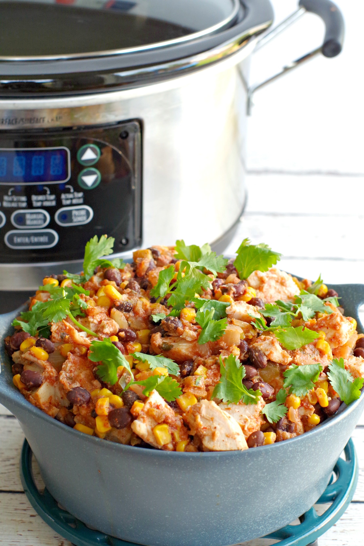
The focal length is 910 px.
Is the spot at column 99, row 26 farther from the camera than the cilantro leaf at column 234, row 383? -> yes
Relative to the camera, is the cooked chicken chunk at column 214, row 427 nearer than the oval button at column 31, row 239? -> yes
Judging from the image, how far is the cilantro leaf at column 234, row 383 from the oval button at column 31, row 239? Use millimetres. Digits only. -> 234
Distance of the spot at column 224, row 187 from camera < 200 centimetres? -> yes
